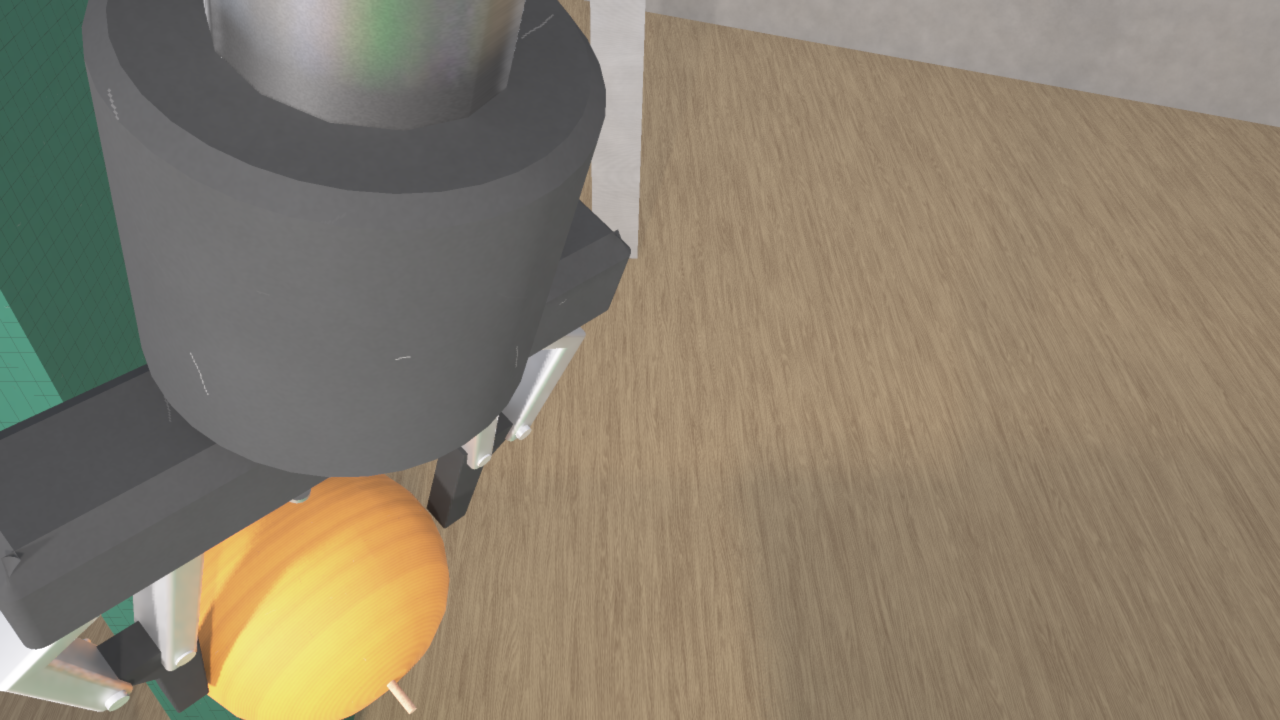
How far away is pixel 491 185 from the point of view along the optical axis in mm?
118

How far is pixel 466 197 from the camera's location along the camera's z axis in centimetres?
11.6

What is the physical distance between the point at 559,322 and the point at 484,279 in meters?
0.086

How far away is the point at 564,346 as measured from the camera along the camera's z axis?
249mm

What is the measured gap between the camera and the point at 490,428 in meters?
0.250

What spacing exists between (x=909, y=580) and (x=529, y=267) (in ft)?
5.371

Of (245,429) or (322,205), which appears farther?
(245,429)

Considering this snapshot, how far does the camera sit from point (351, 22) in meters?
0.106

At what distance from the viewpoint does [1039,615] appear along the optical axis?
1.608 meters

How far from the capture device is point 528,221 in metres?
0.125

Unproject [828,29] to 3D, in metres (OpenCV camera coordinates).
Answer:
(0.613, -1.075, 3.115)

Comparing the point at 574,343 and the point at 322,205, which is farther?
the point at 574,343

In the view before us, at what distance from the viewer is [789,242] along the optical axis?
2351 millimetres

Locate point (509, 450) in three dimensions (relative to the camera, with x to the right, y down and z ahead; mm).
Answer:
(-251, 174, 1840)

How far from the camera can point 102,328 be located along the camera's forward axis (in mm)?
716

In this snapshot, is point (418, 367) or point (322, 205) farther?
point (418, 367)

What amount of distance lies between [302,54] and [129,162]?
0.026 meters

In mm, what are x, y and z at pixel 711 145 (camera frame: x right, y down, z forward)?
(199, -598, 2671)

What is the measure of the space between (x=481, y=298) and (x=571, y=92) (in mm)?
31

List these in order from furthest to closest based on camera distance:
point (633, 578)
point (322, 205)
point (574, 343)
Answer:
point (633, 578)
point (574, 343)
point (322, 205)

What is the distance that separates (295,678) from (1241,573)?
185.8 centimetres

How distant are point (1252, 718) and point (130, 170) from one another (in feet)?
5.898

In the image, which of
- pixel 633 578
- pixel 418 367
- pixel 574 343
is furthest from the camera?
pixel 633 578
